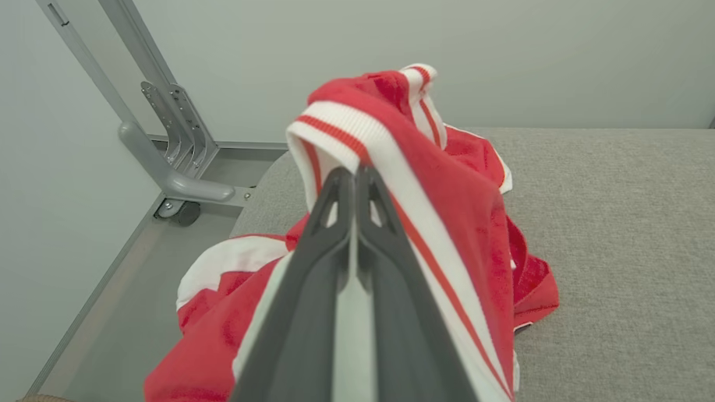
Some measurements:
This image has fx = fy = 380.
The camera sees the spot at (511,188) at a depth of 29.5 cm.
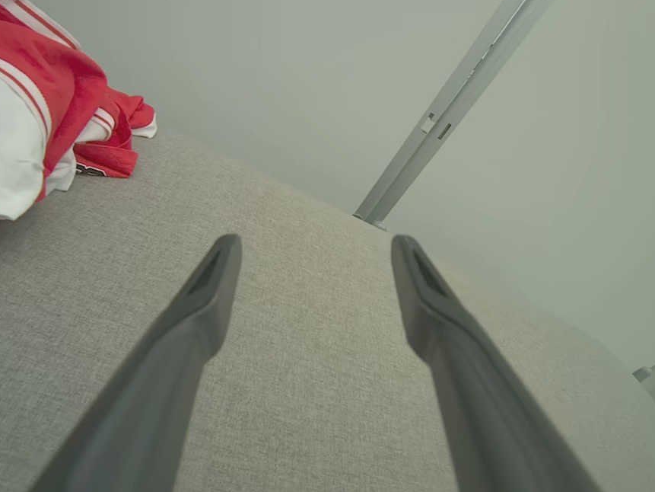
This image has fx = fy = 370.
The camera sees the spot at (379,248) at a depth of 45.1 cm.
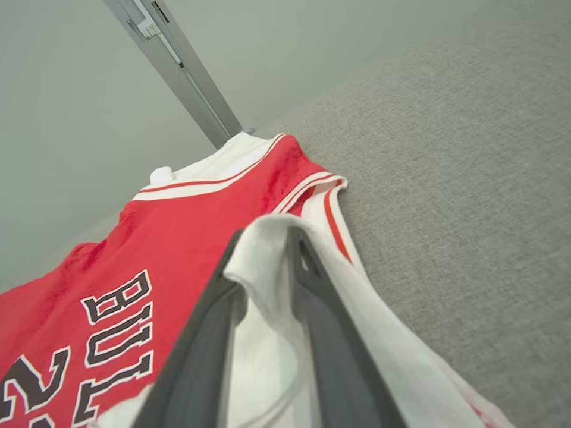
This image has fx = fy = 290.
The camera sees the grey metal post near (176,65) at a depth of 46.6 cm.
